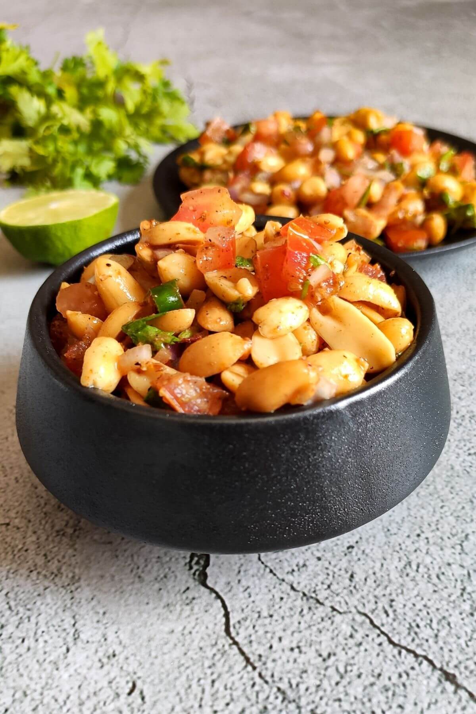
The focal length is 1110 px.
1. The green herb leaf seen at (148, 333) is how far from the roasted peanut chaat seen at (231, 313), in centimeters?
Approx. 2.4 cm.
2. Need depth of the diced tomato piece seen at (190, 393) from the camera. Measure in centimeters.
Approx. 28.0 cm.
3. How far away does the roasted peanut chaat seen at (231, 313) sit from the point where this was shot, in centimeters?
Approx. 30.5 cm.
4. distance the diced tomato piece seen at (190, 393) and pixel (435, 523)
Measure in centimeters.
Approx. 9.2 cm.
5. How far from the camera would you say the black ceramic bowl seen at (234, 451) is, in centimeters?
Approx. 26.8 cm.
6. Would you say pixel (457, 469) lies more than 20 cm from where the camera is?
Yes.
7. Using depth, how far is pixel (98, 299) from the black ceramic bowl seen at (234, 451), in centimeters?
Approx. 7.6 cm.
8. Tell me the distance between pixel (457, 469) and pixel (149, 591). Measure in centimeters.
Approx. 10.5 cm.
